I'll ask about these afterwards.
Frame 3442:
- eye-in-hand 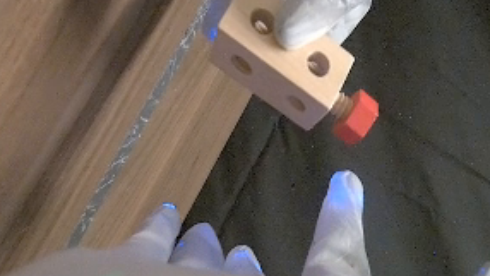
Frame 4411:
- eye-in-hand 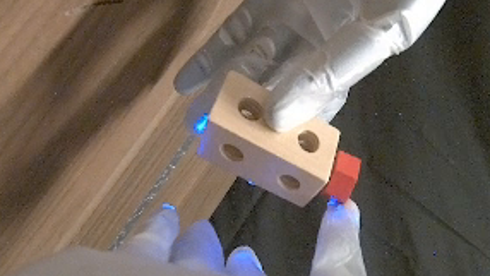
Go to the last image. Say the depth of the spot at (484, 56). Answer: Approximately 76.5cm
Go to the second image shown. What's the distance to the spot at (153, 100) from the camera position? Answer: Approximately 31.5cm
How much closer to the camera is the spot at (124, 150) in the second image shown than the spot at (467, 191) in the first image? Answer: 26.1cm
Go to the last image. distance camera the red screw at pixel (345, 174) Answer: Approximately 18.1cm
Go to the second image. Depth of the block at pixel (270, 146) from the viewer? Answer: Approximately 18.2cm
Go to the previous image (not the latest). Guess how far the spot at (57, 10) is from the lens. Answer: Approximately 21.2cm
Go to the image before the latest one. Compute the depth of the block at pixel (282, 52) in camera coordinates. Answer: Approximately 18.1cm
